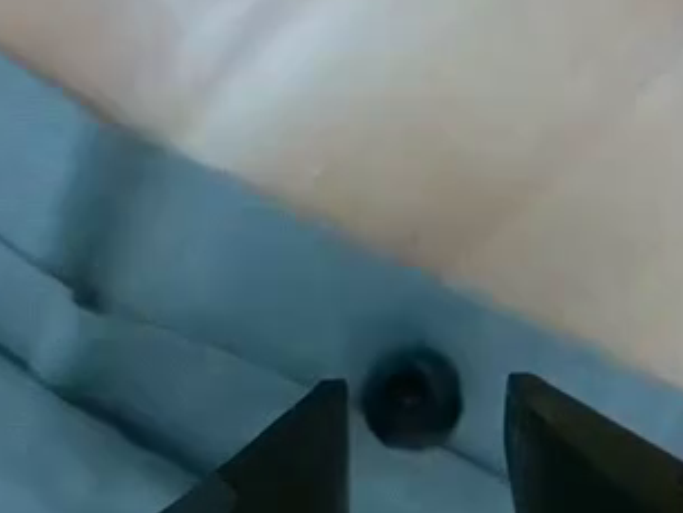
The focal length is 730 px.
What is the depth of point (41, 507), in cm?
11.5
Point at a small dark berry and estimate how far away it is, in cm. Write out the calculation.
Location: (413, 395)
Endpoints: (412, 346), (412, 449)
Size in pixels = 449 - 346 = 103 px
Real size ~ 1.6 cm
Distance from the camera = focal length * real size / size in pixels = 730 * 1.6 / 103 = 11.3 cm
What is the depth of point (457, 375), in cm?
11.5
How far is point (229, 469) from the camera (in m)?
0.075
